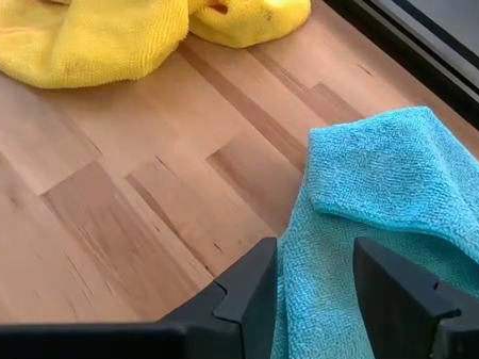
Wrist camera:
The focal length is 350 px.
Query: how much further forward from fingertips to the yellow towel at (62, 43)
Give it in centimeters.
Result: About 14.3 cm
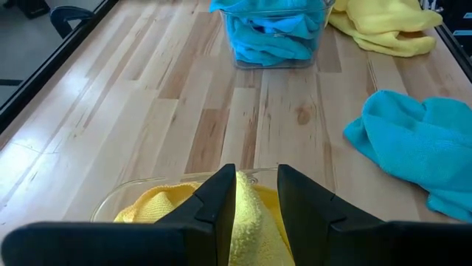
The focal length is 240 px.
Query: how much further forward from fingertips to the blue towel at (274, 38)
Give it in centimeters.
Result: About 30.7 cm
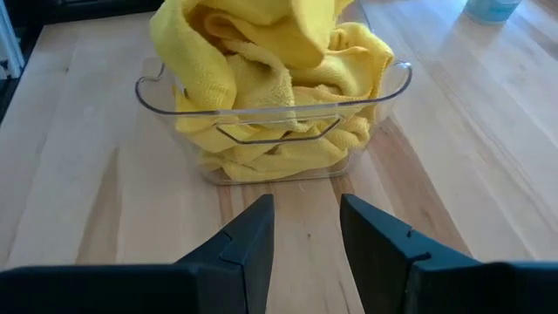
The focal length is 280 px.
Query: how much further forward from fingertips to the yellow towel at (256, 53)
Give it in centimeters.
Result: About 9.0 cm
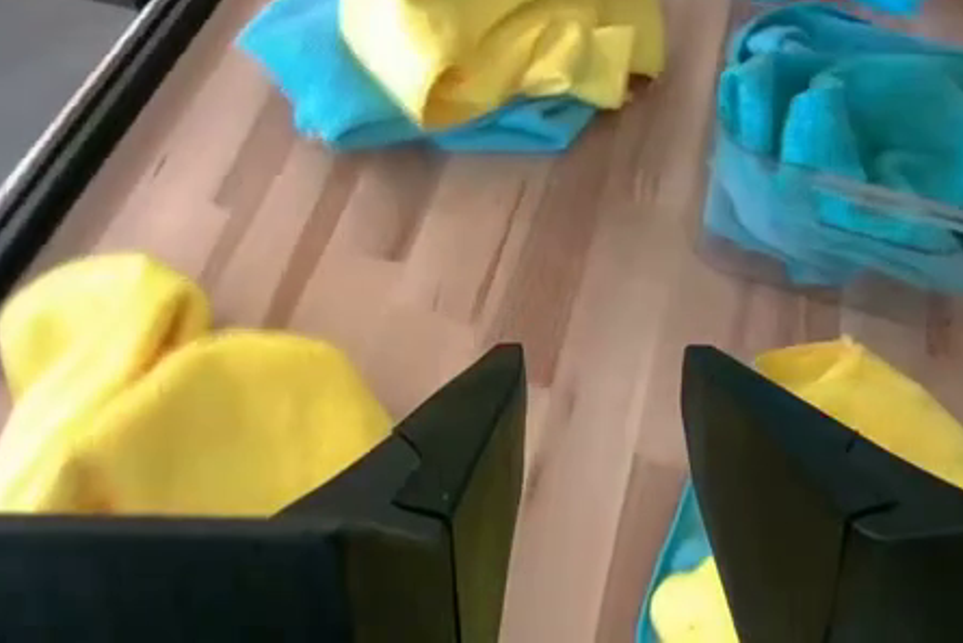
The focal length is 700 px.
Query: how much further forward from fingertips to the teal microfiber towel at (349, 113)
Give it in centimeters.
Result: About 26.8 cm
